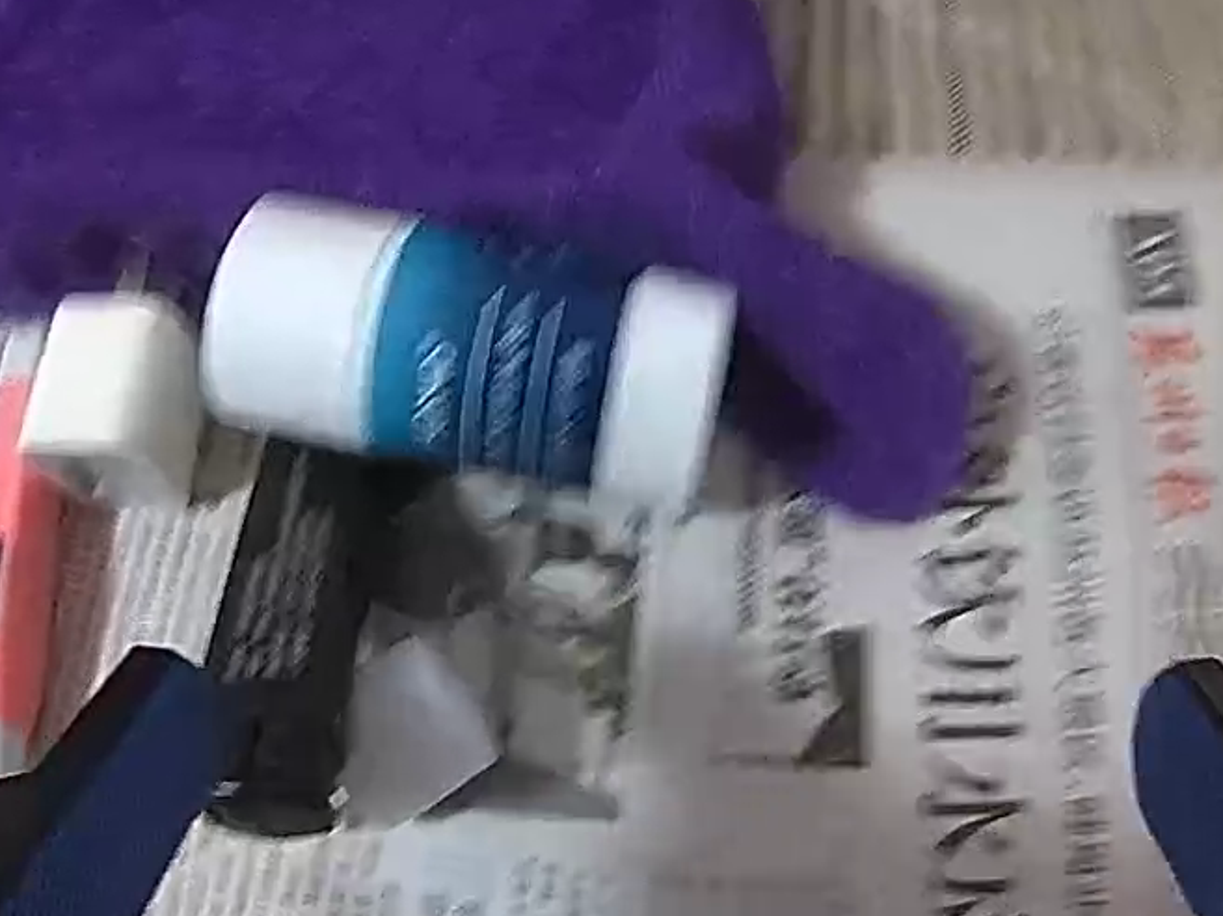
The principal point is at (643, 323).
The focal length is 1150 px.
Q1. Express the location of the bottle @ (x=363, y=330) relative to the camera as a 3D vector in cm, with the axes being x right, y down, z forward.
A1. (-4.3, -0.2, 15.8)

